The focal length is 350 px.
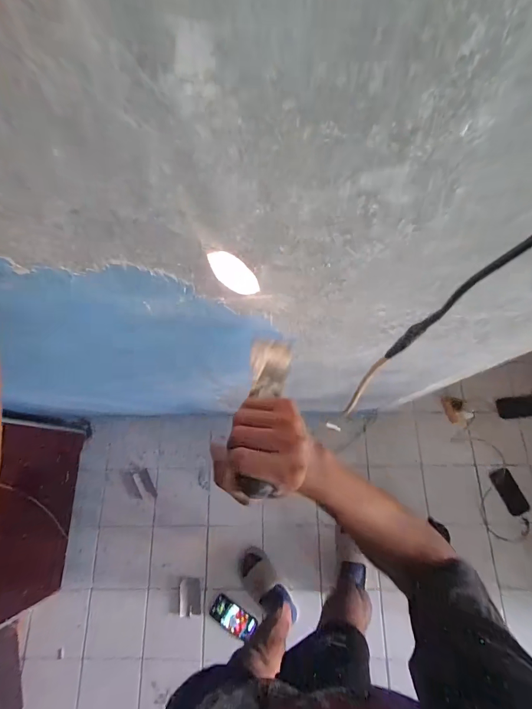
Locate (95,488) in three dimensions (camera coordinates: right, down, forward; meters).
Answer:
(-0.680, 0.534, 1.408)

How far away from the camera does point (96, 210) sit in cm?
23.0

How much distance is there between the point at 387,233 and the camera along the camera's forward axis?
0.259 m

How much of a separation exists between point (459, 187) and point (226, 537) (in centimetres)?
142.9

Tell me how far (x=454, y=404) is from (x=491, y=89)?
4.690 ft

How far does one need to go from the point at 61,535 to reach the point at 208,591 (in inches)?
22.93

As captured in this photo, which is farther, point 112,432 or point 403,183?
point 112,432

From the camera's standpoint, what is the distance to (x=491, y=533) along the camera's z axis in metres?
1.325

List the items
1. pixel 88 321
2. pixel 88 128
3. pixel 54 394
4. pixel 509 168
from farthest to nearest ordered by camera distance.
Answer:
1. pixel 54 394
2. pixel 88 321
3. pixel 509 168
4. pixel 88 128

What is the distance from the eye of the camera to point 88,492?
1.398 meters

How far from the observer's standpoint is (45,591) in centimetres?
125.8

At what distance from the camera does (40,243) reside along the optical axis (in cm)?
26.8

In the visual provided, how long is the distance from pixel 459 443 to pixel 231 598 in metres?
1.050

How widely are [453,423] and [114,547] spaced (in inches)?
55.63

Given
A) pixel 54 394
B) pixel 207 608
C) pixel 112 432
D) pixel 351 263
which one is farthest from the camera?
pixel 112 432

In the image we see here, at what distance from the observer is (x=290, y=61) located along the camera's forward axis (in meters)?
0.144

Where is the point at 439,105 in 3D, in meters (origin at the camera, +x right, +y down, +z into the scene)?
(0.081, -0.116, 0.165)

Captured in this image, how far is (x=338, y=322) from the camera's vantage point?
436 millimetres

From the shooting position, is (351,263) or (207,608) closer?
(351,263)

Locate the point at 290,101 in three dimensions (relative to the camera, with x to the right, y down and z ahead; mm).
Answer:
(11, -115, 160)

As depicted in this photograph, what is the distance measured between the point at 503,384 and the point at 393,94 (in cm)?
165.5

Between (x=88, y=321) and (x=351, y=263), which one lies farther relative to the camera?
(x=88, y=321)

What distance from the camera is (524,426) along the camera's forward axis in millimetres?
1498
